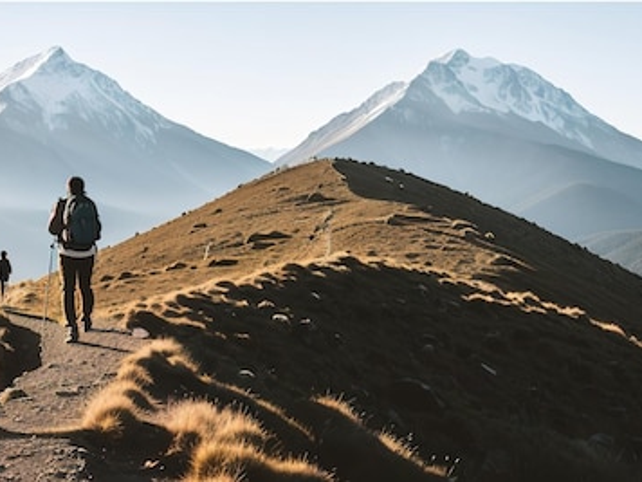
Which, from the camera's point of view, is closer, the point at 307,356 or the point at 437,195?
the point at 307,356

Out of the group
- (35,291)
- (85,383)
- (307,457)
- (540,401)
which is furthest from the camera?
(35,291)

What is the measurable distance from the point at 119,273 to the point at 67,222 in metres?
25.6

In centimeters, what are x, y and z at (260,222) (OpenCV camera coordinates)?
(-459, -136, 5474)

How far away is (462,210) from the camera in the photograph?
67.8 meters

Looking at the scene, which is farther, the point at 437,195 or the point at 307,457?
the point at 437,195

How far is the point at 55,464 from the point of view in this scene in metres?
9.13

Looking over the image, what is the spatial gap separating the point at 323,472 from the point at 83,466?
10.4 ft

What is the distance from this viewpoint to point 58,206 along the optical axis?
54.6 feet

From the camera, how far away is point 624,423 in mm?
22142

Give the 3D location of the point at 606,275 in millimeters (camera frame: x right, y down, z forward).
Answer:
(23002, 2784, 61976)

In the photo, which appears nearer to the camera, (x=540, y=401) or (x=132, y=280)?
(x=540, y=401)

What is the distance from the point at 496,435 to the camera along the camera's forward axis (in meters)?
16.8

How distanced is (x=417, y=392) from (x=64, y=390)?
906cm

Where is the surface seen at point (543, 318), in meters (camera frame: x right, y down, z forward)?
(8.86, 3.12, 30.37)

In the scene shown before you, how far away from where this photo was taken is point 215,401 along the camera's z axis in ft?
39.2

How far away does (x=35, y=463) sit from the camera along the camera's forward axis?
30.2 ft

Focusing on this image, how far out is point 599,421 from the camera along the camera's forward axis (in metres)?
21.8

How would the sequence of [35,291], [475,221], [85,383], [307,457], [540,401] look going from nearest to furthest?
[307,457], [85,383], [540,401], [35,291], [475,221]

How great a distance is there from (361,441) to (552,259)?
50141 millimetres

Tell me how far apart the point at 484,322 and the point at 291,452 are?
17645 mm

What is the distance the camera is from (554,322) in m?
30.5

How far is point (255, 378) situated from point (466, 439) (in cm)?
510
